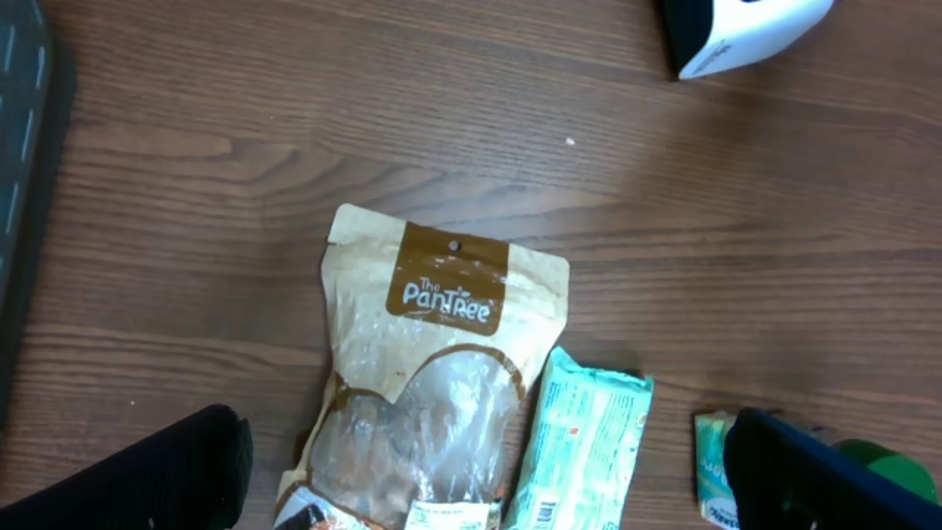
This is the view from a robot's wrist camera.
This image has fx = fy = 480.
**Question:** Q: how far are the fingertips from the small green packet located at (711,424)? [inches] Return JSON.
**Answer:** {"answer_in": 11.9}

